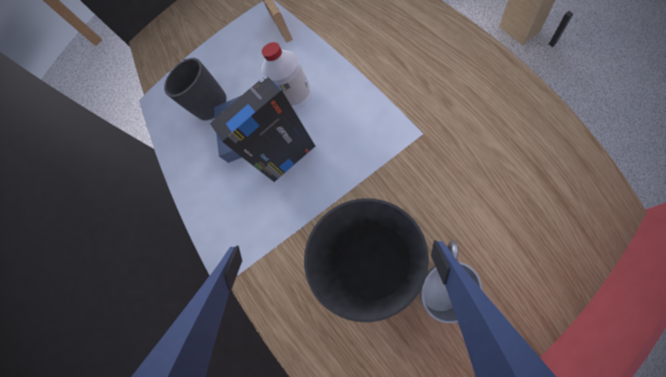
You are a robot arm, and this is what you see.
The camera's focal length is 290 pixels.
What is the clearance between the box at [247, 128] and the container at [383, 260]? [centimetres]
14.3 centimetres.

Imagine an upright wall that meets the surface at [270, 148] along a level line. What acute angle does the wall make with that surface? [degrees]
0°.

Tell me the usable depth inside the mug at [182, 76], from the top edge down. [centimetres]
10.3 centimetres.

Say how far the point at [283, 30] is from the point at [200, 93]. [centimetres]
21.9 centimetres.

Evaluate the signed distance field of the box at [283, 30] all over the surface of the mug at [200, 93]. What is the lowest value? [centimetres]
16.7 centimetres.

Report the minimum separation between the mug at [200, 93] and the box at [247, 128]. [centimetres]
16.7 centimetres.

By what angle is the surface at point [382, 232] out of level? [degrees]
0°.

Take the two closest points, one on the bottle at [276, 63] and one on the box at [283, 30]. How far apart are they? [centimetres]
11.8 centimetres.

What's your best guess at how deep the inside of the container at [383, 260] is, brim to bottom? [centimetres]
14.5 centimetres.

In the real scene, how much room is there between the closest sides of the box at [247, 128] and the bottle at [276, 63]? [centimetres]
5.3 centimetres.

